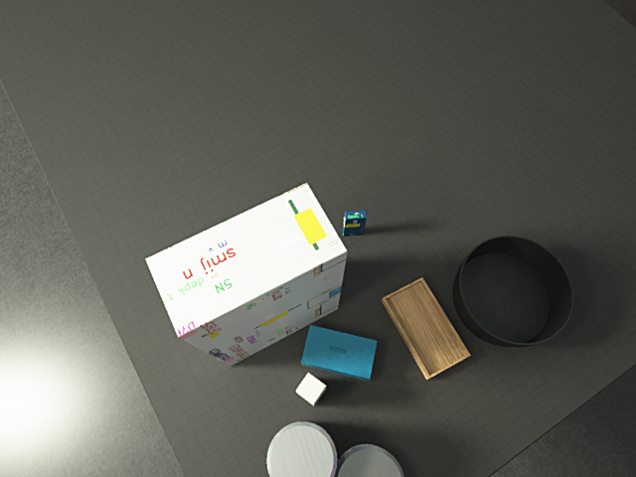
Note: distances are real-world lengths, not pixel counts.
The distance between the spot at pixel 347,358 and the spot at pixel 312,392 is 3.1 in.
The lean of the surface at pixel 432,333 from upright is 90°.
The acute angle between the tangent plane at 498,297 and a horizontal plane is 0°.
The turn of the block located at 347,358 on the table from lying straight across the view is 13°.
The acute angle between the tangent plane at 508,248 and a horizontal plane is 82°.
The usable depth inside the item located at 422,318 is 0.5 in.
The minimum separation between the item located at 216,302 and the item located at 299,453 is 4.1 in.
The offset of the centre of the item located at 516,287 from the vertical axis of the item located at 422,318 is 4.7 in.
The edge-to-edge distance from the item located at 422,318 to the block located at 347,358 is 1.5 in.
